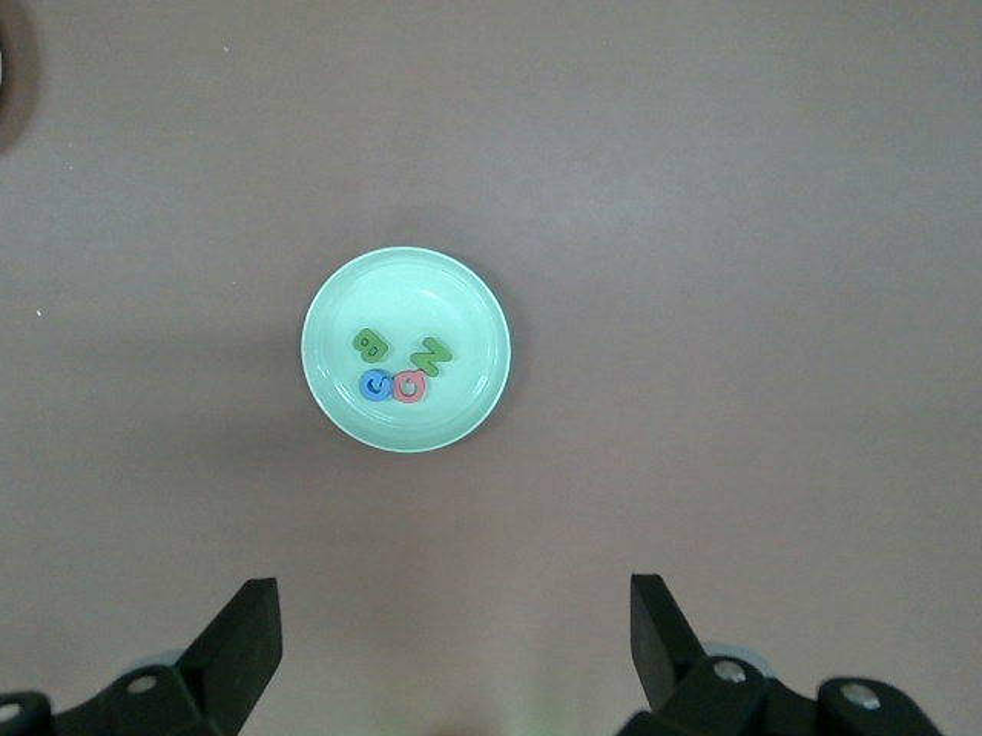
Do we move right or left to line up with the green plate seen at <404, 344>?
left
